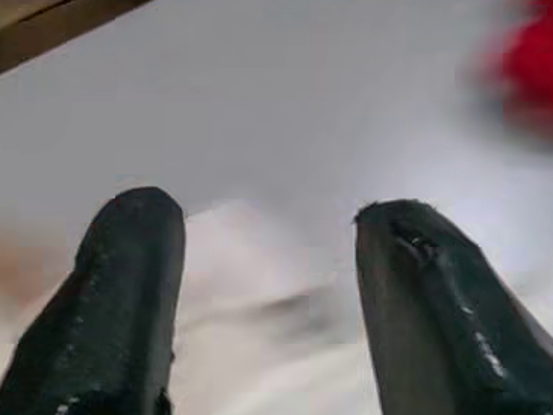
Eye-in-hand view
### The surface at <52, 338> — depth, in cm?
6.3 cm

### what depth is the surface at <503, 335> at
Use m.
0.067 m

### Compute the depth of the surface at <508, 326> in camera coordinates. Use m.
0.068 m

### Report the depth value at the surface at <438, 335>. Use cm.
6.9 cm

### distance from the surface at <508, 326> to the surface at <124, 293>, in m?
0.041 m

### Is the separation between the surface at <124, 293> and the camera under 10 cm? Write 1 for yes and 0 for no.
1

